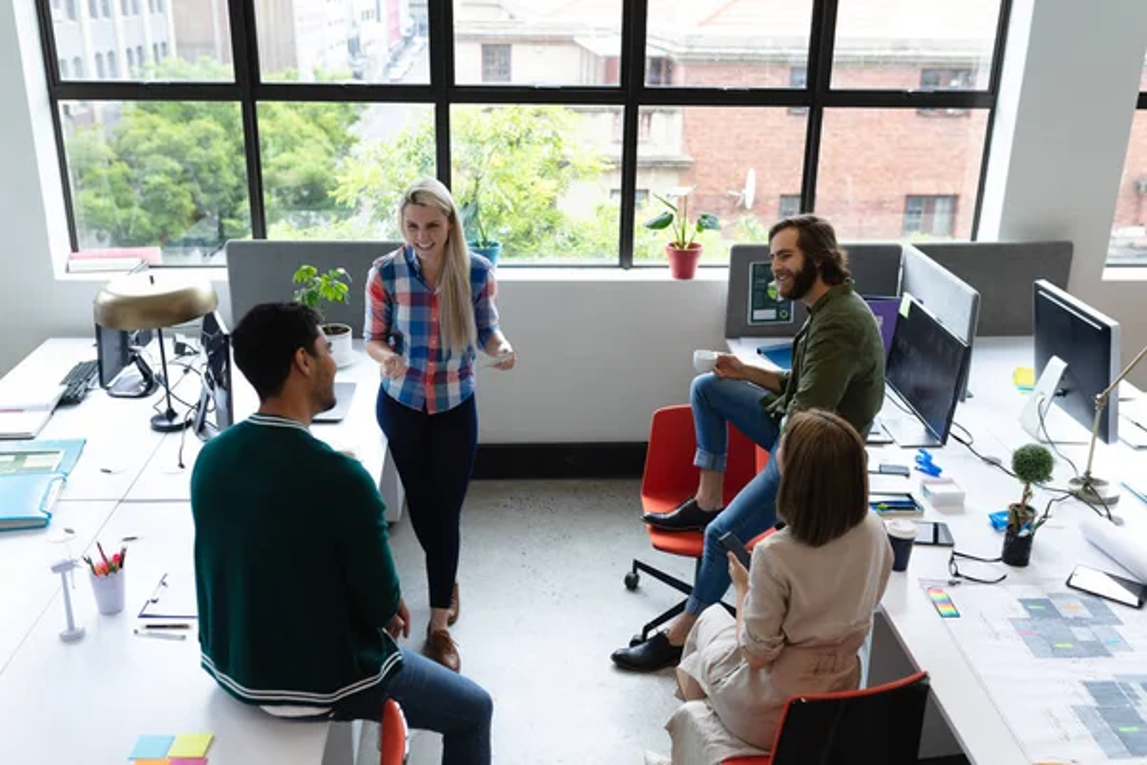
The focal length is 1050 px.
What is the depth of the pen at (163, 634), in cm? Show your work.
Edges: (134, 633), (187, 636)
True span across the view ~ 11.8 cm
Apparent span = sqrt((187 - 134)**2 + (636 - 633)**2) = 53 px
Distance from the camera = focal length * true span / apparent span = 1050 * 11.8 / 53 = 233.8 cm
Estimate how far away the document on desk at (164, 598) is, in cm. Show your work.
Edges: (138, 613), (198, 613)
True span across the view ~ 14.1 cm
Apparent span = 198 - 138 = 60 px
Distance from the camera = focal length * true span / apparent span = 1050 * 14.1 / 60 = 246.8 cm
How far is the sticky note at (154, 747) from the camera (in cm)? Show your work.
Edges: (128, 758), (174, 736)
True span across the view ~ 9.6 cm
Apparent span = sqrt((174 - 128)**2 + (758 - 736)**2) = 51 px
Distance from the camera = focal length * true span / apparent span = 1050 * 9.6 / 51 = 197.6 cm
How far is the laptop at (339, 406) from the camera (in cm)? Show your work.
Edges: (352, 381), (326, 423)
True span across the view ~ 17.0 cm
Apparent span = sqrt((352 - 326)**2 + (423 - 381)**2) = 49 px
Distance from the camera = focal length * true span / apparent span = 1050 * 17.0 / 49 = 364.3 cm
